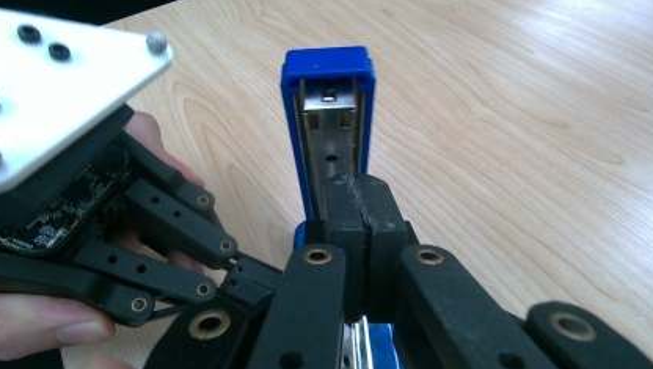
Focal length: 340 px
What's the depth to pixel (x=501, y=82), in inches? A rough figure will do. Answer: Roughly 11 inches
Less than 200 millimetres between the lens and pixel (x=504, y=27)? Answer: No
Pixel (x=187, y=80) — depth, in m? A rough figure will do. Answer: Roughly 0.30 metres
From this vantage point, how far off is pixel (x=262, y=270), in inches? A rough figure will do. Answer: Roughly 6 inches
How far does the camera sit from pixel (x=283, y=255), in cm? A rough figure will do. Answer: Roughly 20 centimetres
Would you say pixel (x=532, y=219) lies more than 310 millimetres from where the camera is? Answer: No
